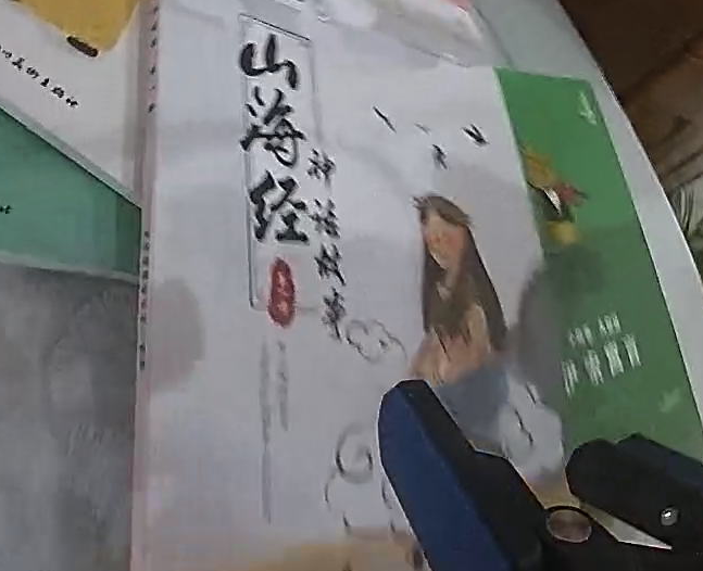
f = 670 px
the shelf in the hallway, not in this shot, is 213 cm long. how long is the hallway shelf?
213 cm
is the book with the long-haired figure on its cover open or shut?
it's shut, with its front cover showing.
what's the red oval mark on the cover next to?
it's just below the big black chinese characters.
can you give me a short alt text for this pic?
a gripper reaches over a pale chinese book cover showing a long-haired figure, with other covers around it.
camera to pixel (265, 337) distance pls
~18.0 centimeters
